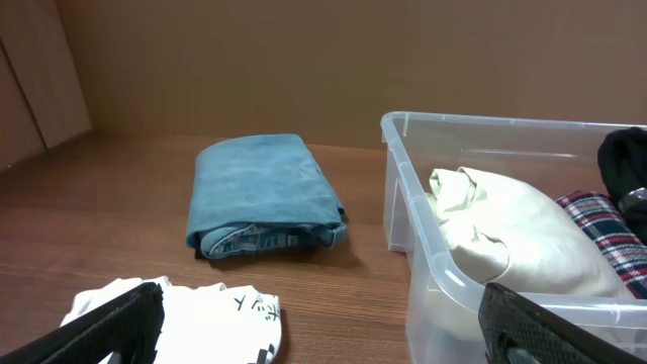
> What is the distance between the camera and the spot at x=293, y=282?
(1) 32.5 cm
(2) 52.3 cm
1
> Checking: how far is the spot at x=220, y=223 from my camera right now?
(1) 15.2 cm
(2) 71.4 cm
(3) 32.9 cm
3
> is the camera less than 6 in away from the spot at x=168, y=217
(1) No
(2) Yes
1
